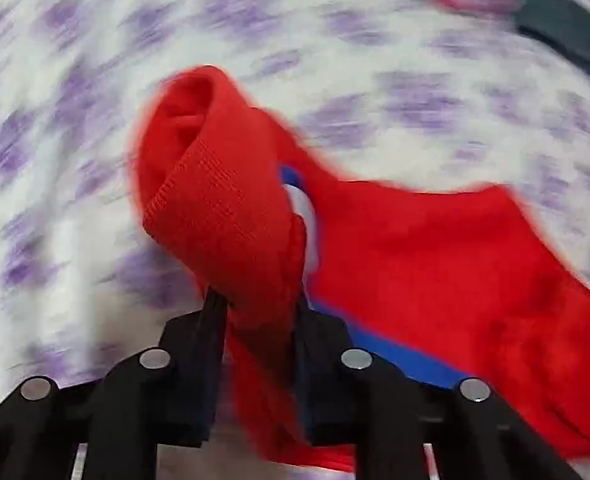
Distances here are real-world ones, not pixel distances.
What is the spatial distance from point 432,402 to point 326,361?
0.03m

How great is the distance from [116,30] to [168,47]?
0.139 ft

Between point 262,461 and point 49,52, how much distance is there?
28.8cm

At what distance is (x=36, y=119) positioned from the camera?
19.4cm

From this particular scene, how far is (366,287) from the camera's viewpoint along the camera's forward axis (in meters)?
0.22

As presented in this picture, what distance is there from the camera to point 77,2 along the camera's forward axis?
0.708 ft

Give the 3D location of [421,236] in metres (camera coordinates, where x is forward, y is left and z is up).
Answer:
(0.229, -0.077, 0.001)

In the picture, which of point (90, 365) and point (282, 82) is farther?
point (282, 82)

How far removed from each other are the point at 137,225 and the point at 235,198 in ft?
0.45

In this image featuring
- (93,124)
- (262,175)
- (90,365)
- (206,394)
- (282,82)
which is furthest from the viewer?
(282,82)

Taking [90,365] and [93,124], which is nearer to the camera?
[90,365]

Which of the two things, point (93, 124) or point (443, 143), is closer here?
point (93, 124)

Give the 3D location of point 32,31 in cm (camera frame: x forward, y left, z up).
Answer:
(20.2, 18.7, 14.6)

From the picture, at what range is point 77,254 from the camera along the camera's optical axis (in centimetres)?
18.7

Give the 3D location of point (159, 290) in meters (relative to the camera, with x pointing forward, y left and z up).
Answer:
(0.196, 0.070, -0.028)

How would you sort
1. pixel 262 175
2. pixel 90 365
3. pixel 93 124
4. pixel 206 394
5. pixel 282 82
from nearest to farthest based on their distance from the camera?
pixel 206 394
pixel 262 175
pixel 90 365
pixel 93 124
pixel 282 82

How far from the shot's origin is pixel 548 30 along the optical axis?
15.26 inches

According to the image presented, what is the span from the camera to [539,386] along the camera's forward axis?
0.762 ft

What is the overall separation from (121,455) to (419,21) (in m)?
0.39

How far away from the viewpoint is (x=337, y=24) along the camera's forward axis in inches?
11.27

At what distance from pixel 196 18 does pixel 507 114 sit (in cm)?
28.4

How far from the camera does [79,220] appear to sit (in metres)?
0.19

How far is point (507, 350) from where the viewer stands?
23.9 centimetres
